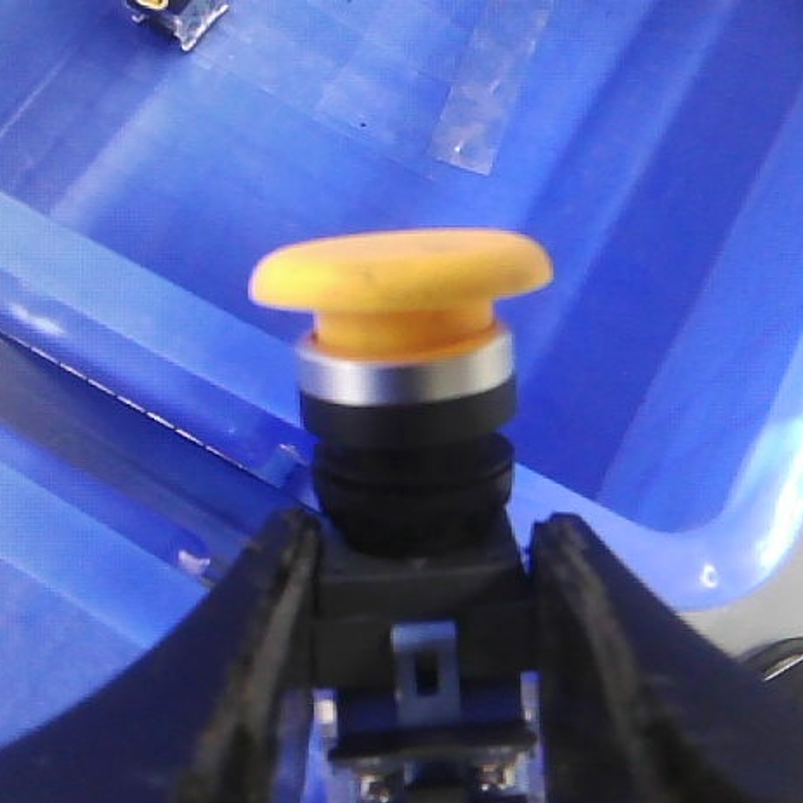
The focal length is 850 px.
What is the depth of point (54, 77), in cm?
40.3
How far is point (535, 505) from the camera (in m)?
0.181
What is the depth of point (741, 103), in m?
0.408
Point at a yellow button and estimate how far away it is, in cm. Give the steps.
Position in the image: (392, 295)
Opposite edges: (263, 303), (535, 289)
Size in the image = √((535 - 263)² + (303 - 289)²) = 272 px
Actual size ≈ 3.5 cm
Depth = focal length × actual size / size in the image = 850 × 3.5 / 272 = 10.9 cm
